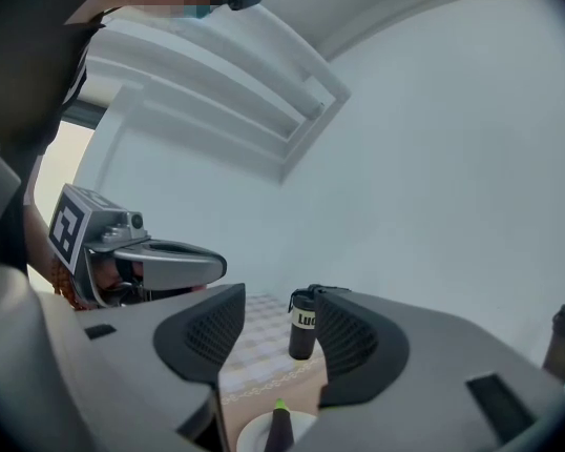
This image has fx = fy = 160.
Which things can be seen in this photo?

Gripper jaws, another handheld device with a square marker, dark bottle, checkered cloth, white plate, dark object with a green tip

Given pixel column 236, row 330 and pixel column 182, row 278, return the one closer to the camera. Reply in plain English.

When pixel column 236, row 330 and pixel column 182, row 278 are compared by distance to the camera, the closer is pixel column 236, row 330.

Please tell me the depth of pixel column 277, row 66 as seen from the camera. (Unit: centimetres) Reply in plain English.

Pixel column 277, row 66 lies at roughly 57.8 cm from the camera.

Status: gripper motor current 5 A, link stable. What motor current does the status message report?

5 A

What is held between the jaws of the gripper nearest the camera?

Nothing

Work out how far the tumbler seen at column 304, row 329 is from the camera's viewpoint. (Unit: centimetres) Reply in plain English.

The tumbler seen at column 304, row 329 sits 38.4 cm from the camera.

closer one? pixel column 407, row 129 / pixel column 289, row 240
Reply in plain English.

Weighing pixel column 407, row 129 against pixel column 289, row 240 for camera distance, the nearer is pixel column 407, row 129.

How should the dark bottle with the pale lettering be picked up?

Grip it gently around the middle of its body and keep it upright.

